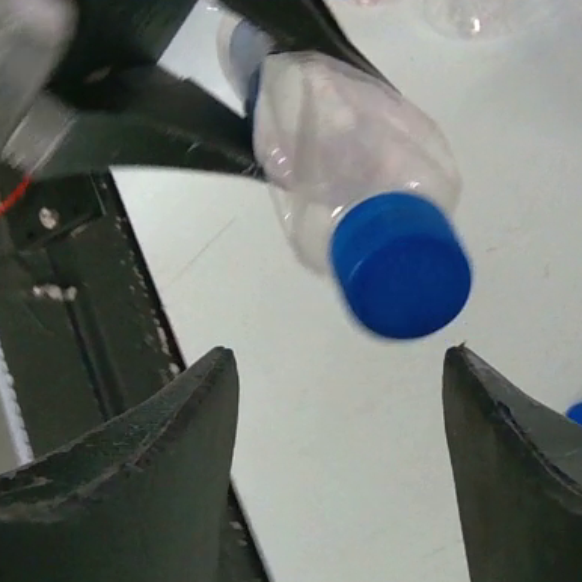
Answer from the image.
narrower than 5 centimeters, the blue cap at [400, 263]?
Yes.
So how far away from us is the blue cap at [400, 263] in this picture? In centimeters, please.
13.7 centimeters.
